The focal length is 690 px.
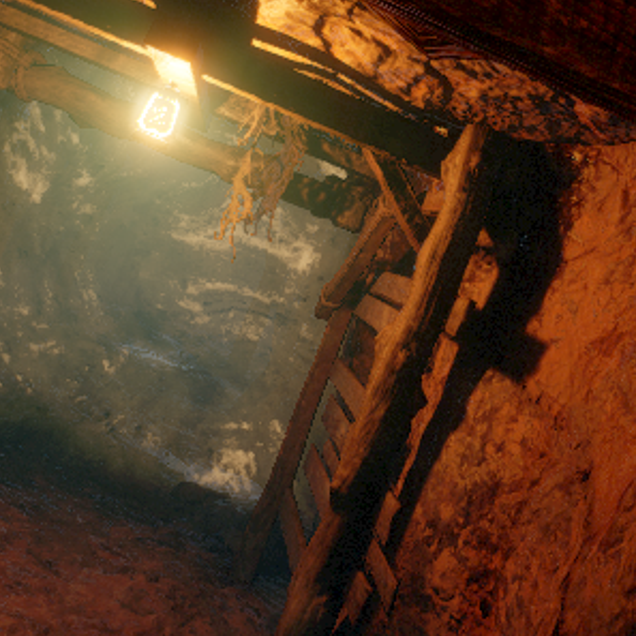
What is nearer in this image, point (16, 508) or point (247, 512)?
point (16, 508)

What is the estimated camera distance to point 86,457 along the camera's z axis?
9.03m

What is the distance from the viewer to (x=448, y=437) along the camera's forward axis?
4448 mm

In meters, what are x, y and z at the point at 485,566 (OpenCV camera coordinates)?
(0.94, 1.33, 3.98)

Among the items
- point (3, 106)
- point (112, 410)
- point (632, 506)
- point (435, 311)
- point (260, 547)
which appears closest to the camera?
point (632, 506)

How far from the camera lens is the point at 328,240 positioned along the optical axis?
12.2 metres

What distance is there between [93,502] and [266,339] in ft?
44.5

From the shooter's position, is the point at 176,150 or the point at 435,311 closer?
the point at 435,311

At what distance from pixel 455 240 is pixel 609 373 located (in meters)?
1.31

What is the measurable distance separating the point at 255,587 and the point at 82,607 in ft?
5.92

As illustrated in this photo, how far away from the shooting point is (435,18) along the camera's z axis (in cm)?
93

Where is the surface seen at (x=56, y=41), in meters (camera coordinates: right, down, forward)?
(-2.30, -2.47, 6.02)

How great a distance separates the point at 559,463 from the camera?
366cm

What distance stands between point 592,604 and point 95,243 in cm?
1685

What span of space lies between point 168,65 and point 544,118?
2.37 meters

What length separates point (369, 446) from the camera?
4.53m

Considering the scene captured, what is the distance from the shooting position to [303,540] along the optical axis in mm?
6113

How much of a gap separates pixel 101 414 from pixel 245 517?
309 cm

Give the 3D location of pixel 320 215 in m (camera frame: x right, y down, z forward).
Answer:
(0.04, -1.11, 7.16)

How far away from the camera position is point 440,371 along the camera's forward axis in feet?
16.4

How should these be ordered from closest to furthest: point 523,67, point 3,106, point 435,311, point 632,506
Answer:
point 523,67 < point 632,506 < point 435,311 < point 3,106

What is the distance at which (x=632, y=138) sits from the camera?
3.66 metres
